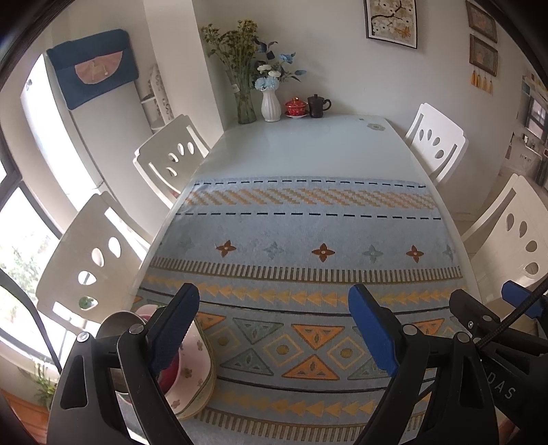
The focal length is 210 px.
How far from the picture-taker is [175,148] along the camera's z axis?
69.3 cm

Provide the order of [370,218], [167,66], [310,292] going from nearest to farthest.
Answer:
1. [310,292]
2. [370,218]
3. [167,66]

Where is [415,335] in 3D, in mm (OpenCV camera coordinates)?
(60, 45, 64)

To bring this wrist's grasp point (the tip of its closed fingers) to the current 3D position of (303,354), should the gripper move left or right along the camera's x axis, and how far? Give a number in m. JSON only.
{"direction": "right", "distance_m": 0.049}

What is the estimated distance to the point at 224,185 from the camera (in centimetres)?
59.1

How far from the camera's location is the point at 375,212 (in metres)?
0.45

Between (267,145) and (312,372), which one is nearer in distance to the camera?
(312,372)

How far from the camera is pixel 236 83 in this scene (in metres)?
0.78

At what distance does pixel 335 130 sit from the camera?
76.8cm

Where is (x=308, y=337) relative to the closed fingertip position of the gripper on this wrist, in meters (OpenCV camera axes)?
(0.059, 0.136, 0.169)

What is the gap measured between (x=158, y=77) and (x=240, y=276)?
3.097 ft

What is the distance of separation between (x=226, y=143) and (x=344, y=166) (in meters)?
0.48

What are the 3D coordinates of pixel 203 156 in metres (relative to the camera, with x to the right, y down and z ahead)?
(-0.291, -0.311, 0.837)

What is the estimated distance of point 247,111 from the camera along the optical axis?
89.6 cm

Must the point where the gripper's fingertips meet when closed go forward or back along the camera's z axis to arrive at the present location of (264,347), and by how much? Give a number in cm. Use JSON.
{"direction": "forward", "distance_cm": 16.6}

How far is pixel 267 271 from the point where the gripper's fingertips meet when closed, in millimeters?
264

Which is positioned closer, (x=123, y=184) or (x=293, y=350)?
(x=293, y=350)

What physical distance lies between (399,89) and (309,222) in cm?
90.5

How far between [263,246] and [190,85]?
796mm

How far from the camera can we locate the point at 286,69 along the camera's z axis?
767 millimetres

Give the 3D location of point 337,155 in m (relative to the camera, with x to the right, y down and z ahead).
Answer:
(0.211, -0.235, 0.629)

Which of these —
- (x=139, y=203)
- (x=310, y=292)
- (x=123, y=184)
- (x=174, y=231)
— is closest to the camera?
(x=310, y=292)

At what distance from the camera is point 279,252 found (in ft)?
1.36

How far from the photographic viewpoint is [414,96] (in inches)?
28.40

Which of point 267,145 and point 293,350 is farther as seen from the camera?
point 267,145

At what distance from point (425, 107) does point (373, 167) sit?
47.9 centimetres

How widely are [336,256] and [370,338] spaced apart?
1.051ft
